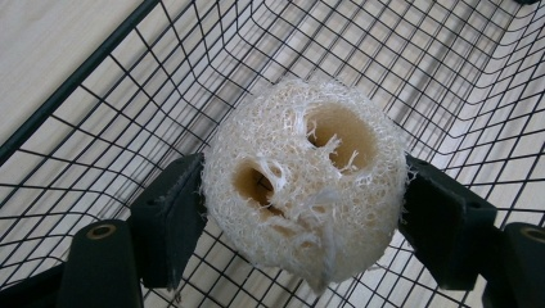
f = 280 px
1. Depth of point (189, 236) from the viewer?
Around 0.080 m.
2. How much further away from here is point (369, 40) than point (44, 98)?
0.025 m.
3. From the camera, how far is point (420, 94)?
It's 0.178 m away.
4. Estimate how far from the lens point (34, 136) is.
Somewhere near 0.152 m.
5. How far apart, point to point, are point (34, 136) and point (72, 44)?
Close to 0.058 m.
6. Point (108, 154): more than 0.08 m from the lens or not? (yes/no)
Yes.
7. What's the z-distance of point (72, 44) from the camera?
The depth is 0.162 m.
